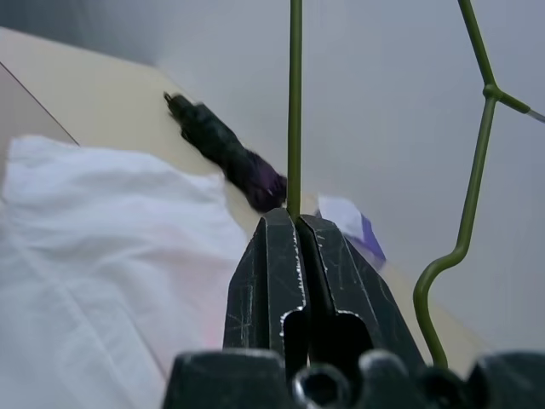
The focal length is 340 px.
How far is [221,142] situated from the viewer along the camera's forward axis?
573 mm

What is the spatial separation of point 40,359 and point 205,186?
0.312 metres

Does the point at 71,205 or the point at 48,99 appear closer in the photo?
the point at 71,205

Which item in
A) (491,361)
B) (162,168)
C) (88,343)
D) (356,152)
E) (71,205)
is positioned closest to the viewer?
(491,361)

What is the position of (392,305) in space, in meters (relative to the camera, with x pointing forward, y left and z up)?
(0.062, -0.023, -0.019)

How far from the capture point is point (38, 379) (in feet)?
0.618

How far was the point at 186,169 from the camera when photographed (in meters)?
0.508

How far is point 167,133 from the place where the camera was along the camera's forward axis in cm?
57.4

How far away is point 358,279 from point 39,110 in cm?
49.5

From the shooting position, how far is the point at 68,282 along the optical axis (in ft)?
0.813

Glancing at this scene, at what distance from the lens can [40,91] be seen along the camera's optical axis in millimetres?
462

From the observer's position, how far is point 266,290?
0.062 meters

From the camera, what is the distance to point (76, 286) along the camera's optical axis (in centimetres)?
24.8

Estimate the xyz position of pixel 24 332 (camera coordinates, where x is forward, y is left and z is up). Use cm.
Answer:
(20.4, 15.0, -7.9)

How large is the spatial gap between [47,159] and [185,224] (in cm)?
15.4

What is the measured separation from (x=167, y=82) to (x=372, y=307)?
2.713ft
